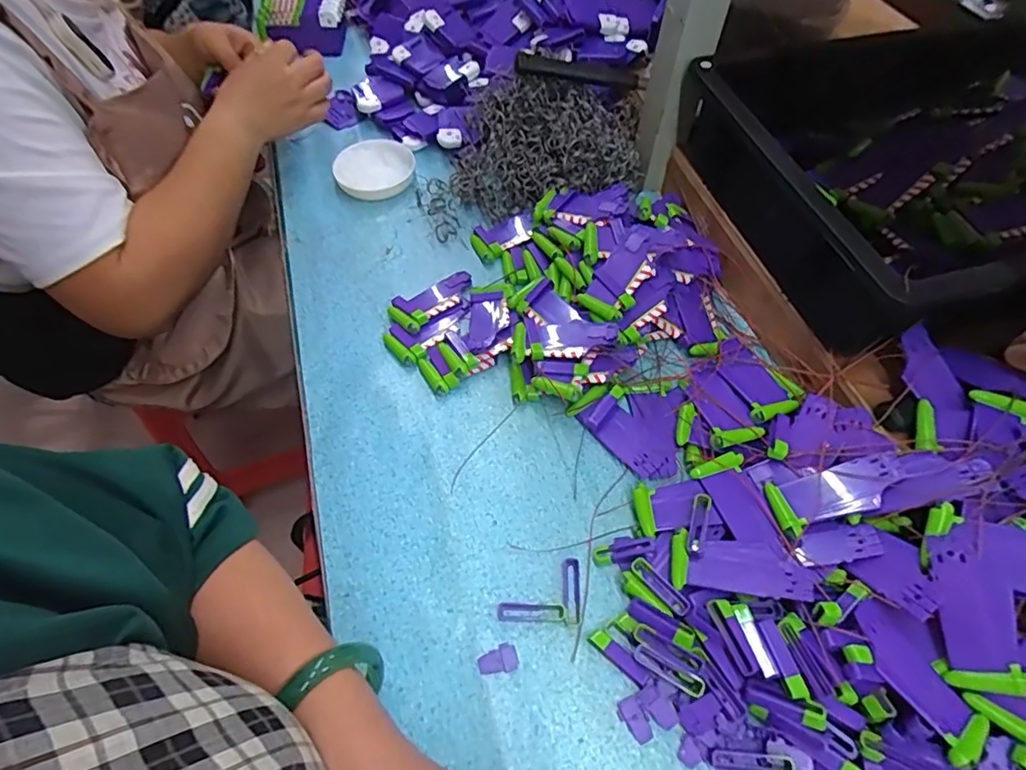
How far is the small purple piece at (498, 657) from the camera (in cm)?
38.1
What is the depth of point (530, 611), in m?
0.389
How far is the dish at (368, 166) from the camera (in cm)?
63.5
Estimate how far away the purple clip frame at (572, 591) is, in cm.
40.1
